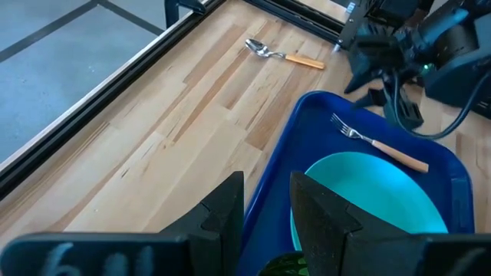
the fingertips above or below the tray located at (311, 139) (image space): below
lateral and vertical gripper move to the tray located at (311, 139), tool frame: right 11.1 centimeters; down 10.5 centimeters
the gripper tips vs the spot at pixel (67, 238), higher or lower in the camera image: higher
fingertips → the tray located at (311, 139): 38.4 centimeters
